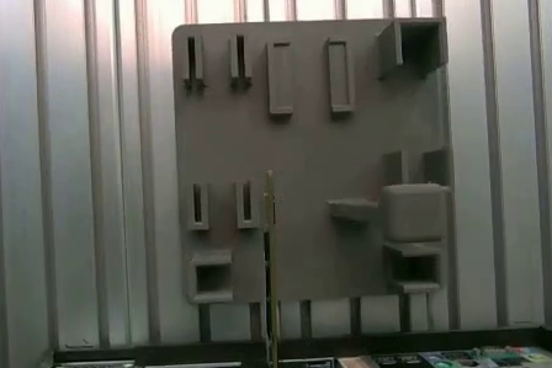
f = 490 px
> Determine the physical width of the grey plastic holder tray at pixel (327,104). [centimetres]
20.1
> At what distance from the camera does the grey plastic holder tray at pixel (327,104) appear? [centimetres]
38.1
